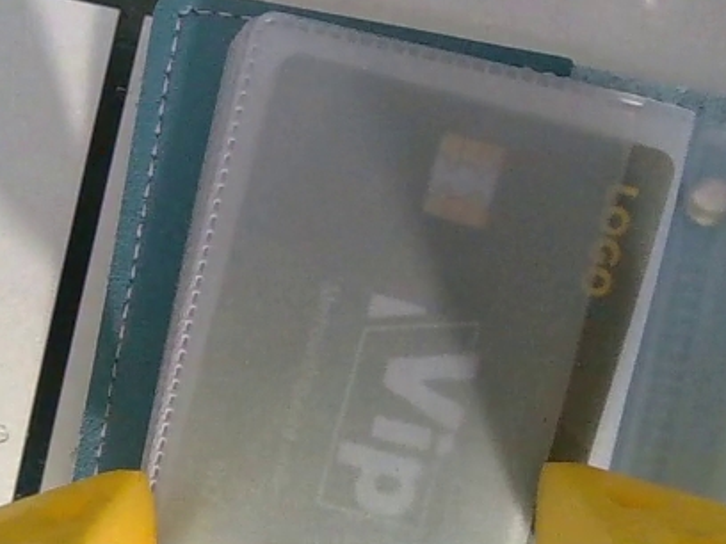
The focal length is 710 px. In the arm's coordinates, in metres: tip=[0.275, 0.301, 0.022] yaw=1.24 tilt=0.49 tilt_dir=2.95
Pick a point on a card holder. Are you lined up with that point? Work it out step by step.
Card holder: pixel (137, 258)
Spot straight below the gripper: (343, 502)
Offset right in the image ≈ -0.028 m
Offset up in the image ≈ 0.034 m
Image right, in the arm's axes = (cos(yaw), sin(yaw)) = (cos(1.24), sin(1.24)) = (0.325, 0.946)
Image up, in the arm's axes = (-sin(yaw), cos(yaw)) = (-0.946, 0.325)
Move = offset right * image right + offset up * image up = -0.028 * (0.325, 0.946) + 0.034 * (-0.946, 0.325) = (-0.041, -0.015) m
Target = tip + move = (0.275, 0.301) + (-0.041, -0.015) = (0.234, 0.286) m
Length of the move = sqrt((-0.041)^2 + (-0.015)^2) = 0.044 m
Lined up (within 0.02 m)? 0.044 >= 0.02, so no
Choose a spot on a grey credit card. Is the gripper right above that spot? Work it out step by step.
Grey credit card: pixel (379, 349)
Spot straight below the gripper: (343, 502)
Offset right in the image ≈ 0.005 m
Offset up in the image ≈ 0.020 m
Image right, in the arm's axes = (cos(yaw), sin(yaw)) = (cos(1.24), sin(1.24)) = (0.325, 0.946)
Image up, in the arm's axes = (-sin(yaw), cos(yaw)) = (-0.946, 0.325)
Move = offset right * image right + offset up * image up = 0.005 * (0.325, 0.946) + 0.020 * (-0.946, 0.325) = (-0.017, 0.011) m
Target = tip + move = (0.275, 0.301) + (-0.017, 0.011) = (0.258, 0.312) m
Length of the move = sqrt((-0.017)^2 + 0.011^2) = 0.02025 m
Lined up (within 0.02 m)? 0.02025 >= 0.02, so no
